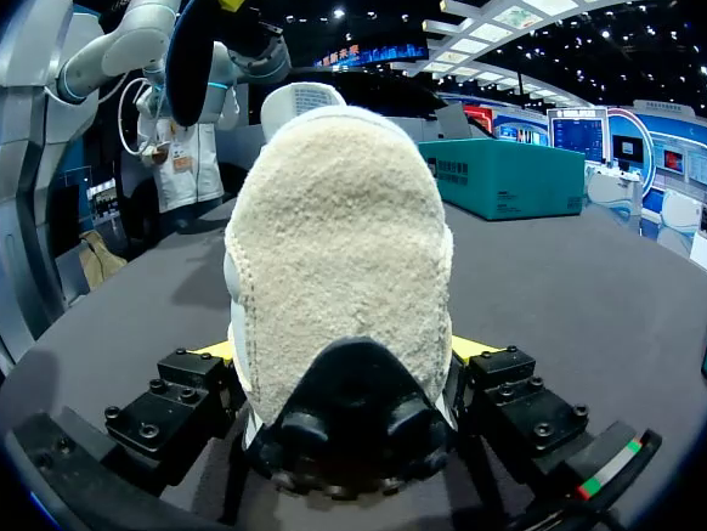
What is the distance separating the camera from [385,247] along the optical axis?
2.54 inches

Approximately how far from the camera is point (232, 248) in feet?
0.212

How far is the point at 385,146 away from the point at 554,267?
0.891 ft

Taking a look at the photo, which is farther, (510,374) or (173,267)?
(173,267)

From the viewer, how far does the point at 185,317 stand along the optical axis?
18.7 centimetres

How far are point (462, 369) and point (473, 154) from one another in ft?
1.419

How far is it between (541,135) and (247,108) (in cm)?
719.1

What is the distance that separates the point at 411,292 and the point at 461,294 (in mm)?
159

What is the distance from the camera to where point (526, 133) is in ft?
16.656

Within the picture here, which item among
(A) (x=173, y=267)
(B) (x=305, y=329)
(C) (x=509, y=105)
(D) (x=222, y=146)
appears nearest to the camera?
(B) (x=305, y=329)

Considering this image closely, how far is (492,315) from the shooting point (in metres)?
0.172

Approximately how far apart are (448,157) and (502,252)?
0.309 m

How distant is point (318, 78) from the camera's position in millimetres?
2120

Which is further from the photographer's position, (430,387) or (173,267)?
(173,267)

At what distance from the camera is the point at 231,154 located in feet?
7.296

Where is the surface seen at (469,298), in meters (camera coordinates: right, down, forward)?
(0.096, 0.028, 0.198)

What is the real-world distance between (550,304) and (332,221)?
0.677ft

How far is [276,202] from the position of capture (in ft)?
0.203

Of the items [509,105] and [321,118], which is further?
[509,105]

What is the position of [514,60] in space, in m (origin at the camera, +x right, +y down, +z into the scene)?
(4.045, -4.896, 3.836)

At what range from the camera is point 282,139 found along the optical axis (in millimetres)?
62

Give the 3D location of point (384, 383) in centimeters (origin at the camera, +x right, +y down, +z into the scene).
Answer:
(0.7, 2.7, 5.4)

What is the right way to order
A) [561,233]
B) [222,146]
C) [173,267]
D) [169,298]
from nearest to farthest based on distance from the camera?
[169,298]
[173,267]
[561,233]
[222,146]
